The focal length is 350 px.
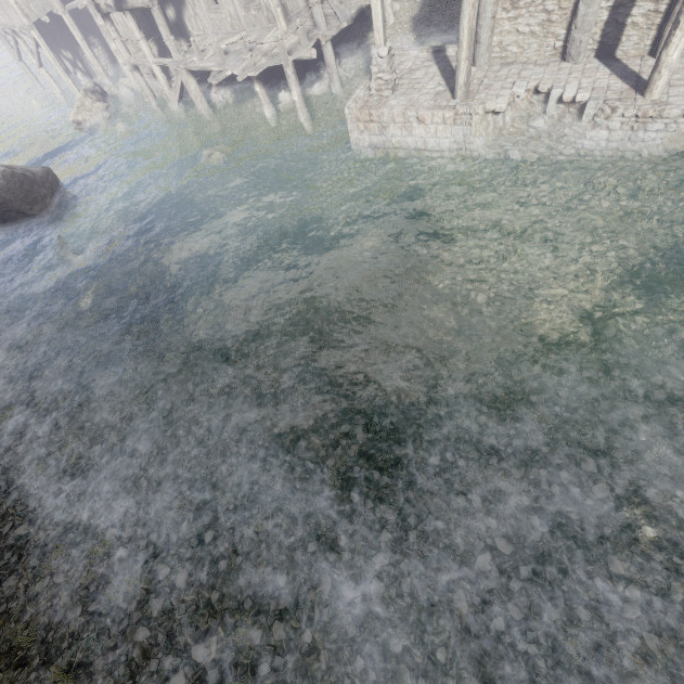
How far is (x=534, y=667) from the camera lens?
4.63 meters

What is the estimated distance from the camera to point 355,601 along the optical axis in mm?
5423

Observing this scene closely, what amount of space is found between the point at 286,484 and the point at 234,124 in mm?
17241

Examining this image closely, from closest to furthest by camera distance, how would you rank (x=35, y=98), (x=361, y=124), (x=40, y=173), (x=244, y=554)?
(x=244, y=554) → (x=361, y=124) → (x=40, y=173) → (x=35, y=98)

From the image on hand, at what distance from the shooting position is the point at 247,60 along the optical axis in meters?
13.9

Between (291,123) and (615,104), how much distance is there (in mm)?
11882

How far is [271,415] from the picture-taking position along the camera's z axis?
7.79m

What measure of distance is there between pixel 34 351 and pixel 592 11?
18.7m

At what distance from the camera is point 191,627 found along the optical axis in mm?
5580

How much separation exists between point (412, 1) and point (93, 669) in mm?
24821

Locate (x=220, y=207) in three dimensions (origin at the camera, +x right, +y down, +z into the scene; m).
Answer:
(-4.72, -5.23, 13.51)

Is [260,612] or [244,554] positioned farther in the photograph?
[244,554]

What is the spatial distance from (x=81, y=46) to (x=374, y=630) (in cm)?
3568

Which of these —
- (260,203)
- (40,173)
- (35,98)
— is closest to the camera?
(260,203)

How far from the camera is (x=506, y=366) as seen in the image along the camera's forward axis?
7203 mm

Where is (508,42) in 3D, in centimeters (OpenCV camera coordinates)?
(510, -914, 1065)

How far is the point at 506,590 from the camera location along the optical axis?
5.17 metres

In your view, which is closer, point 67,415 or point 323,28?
point 67,415

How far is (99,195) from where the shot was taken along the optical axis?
16.8m

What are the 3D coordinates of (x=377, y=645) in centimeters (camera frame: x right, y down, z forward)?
(52, 444, 506)

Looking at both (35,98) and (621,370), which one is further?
(35,98)

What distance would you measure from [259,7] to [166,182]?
317 inches

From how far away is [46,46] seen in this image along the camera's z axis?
22526mm
